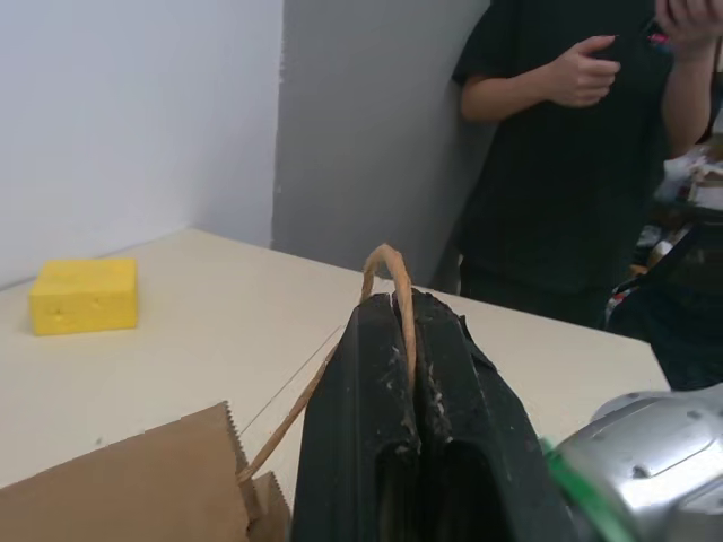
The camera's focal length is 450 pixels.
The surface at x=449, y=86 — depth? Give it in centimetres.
approximately 89 cm
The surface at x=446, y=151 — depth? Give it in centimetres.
approximately 93 cm
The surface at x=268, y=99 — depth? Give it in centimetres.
approximately 88 cm
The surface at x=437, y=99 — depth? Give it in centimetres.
approximately 90 cm
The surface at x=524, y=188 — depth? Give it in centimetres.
approximately 85 cm
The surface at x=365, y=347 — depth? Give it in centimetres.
approximately 7 cm
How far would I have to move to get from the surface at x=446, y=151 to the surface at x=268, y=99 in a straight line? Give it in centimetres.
approximately 38 cm
